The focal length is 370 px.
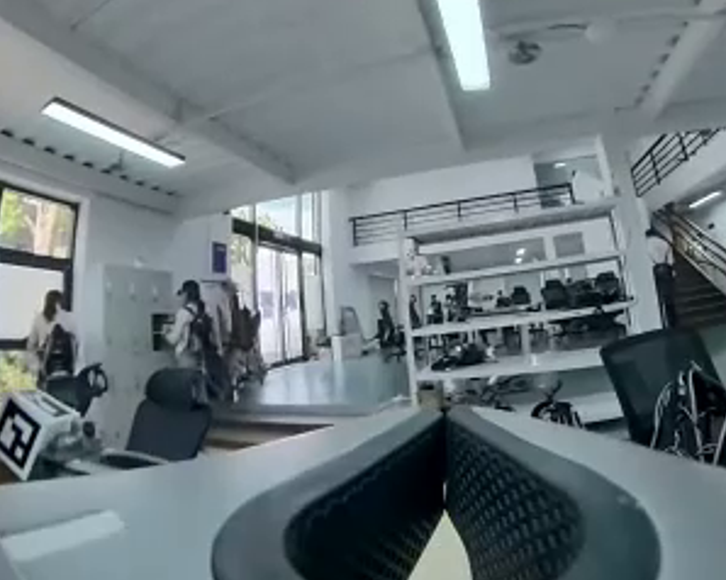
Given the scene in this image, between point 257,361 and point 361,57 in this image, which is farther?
point 257,361

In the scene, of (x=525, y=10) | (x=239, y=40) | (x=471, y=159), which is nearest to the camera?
(x=525, y=10)

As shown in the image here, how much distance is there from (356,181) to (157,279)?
2.54 meters

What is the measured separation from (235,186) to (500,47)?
11.339 ft

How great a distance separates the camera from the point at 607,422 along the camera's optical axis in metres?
2.56

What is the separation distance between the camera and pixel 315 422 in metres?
3.78

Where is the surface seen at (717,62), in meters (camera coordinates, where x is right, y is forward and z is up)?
(2.918, 1.777, 1.854)

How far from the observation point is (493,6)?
1.68m

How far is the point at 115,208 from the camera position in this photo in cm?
403.6

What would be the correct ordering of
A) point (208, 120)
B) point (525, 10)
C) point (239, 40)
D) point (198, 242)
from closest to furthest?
1. point (525, 10)
2. point (239, 40)
3. point (208, 120)
4. point (198, 242)

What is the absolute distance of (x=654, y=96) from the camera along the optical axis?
231.4 cm

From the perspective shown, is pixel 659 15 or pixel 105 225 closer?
pixel 659 15

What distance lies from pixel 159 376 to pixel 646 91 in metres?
4.18

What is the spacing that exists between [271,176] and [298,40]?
2.24 metres

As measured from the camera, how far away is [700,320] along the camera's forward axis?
3935mm

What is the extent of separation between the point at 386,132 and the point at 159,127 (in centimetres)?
211.1

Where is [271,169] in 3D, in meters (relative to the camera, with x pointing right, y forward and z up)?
(-0.982, 3.719, 1.222)

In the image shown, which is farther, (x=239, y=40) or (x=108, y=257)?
(x=108, y=257)

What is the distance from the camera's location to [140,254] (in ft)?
14.35

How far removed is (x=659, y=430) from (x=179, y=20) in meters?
3.02

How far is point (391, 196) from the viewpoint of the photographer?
529.4 centimetres

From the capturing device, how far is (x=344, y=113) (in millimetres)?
2961

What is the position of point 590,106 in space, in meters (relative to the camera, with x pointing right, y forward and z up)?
(2.140, 2.760, 1.739)
